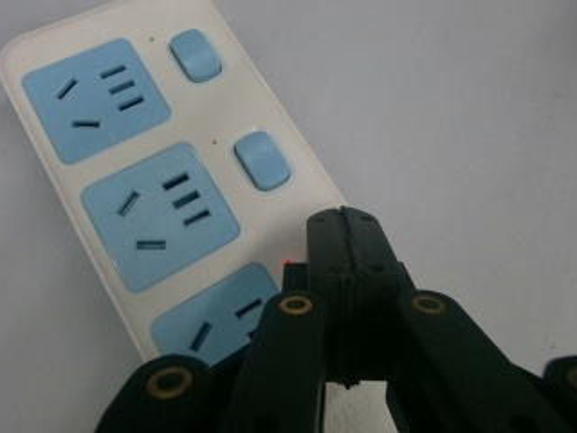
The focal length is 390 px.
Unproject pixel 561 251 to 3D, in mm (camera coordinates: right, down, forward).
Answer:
(109, 14, 150)

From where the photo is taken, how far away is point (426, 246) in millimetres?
147

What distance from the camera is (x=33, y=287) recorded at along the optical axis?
0.132 m

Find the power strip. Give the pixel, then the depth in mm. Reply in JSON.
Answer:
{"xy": [145, 181], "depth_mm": 115}

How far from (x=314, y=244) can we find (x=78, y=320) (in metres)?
0.091

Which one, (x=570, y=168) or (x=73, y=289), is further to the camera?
(x=570, y=168)

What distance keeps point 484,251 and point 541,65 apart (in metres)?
0.097

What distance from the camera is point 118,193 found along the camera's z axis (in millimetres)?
114

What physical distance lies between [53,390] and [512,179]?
18.3 cm

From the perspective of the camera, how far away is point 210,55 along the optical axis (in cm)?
12.8

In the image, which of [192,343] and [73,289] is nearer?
[192,343]

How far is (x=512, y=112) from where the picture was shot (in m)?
0.167

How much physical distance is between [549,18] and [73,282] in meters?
0.236

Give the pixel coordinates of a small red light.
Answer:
(287,262)

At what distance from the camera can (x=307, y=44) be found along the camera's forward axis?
0.550 feet

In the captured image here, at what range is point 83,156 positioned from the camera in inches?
4.58

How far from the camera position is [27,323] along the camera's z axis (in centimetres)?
12.9

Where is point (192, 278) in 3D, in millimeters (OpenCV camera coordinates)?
(-26, 17, 108)

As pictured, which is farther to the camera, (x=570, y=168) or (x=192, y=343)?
(x=570, y=168)
